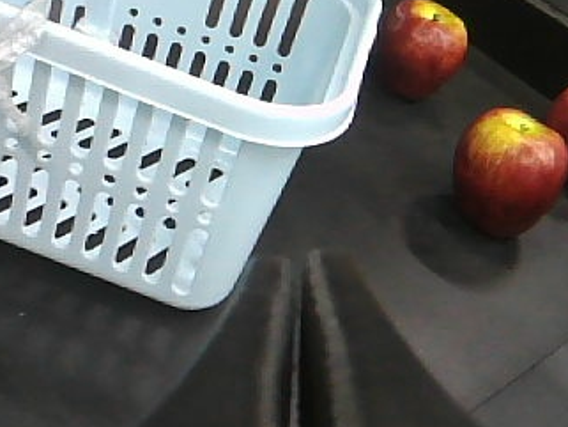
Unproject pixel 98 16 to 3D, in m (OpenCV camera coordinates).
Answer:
(-0.078, -0.081, 0.357)

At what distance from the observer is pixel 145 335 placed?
1.509ft

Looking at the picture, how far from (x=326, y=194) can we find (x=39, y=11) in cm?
28.9

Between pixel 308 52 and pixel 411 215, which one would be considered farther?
pixel 411 215

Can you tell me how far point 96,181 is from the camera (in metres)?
0.42

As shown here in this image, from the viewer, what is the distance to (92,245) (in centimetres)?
47.3

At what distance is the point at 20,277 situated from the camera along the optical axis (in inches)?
18.22

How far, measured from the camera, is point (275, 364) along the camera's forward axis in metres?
0.09

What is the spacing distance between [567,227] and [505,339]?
15.3cm

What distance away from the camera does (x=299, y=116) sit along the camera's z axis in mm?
370

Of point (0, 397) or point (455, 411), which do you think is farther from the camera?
point (0, 397)

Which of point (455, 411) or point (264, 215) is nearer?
point (455, 411)

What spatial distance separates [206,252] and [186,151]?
0.05 m

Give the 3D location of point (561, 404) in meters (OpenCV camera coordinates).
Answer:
(0.132, 0.090, 0.433)

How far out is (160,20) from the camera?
56.3cm

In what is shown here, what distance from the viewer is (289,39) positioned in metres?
0.64

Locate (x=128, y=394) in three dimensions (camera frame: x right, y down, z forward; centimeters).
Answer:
(-7.4, 8.4, 43.2)

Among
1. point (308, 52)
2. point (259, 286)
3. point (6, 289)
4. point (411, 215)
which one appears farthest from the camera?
point (411, 215)

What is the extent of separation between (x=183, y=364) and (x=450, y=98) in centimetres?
40.9

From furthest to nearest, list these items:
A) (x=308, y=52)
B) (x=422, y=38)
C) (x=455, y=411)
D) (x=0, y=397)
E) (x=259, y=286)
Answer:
(x=422, y=38) → (x=308, y=52) → (x=0, y=397) → (x=259, y=286) → (x=455, y=411)

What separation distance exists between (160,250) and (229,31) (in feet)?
0.53

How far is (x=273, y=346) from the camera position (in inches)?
3.65

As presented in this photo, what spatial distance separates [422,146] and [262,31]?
171 mm
